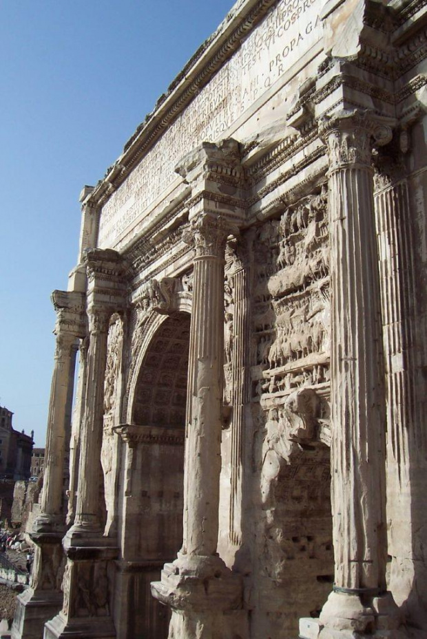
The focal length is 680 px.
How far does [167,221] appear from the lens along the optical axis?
10992 millimetres

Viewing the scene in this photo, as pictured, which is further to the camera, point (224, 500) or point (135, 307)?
point (135, 307)

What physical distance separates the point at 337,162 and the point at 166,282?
5.10 m

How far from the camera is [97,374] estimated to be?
1252cm

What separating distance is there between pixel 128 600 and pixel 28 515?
24752mm

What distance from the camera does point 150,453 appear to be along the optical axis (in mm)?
12156

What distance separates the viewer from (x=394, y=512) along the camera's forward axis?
5664 mm

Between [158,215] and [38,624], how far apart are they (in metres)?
8.16

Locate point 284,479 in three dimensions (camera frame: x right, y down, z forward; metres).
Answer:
(0.79, 1.78, 7.55)

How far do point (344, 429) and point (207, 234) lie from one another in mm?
3664

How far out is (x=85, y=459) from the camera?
1211cm

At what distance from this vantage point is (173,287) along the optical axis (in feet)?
35.5

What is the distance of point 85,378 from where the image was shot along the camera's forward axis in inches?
586

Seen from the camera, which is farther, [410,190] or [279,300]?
[279,300]

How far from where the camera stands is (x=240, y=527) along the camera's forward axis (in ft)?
25.9

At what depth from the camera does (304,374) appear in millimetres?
7312

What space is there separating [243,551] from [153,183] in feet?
23.9

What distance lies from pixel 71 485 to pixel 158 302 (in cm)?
614

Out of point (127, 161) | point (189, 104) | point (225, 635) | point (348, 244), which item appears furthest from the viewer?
point (127, 161)

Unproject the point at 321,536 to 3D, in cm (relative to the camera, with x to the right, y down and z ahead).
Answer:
(123, 247, 771)

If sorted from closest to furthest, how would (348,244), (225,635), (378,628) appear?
(378,628) → (348,244) → (225,635)

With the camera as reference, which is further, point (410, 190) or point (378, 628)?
point (410, 190)

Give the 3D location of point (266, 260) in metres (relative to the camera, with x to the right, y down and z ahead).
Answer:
(0.66, -0.73, 8.41)
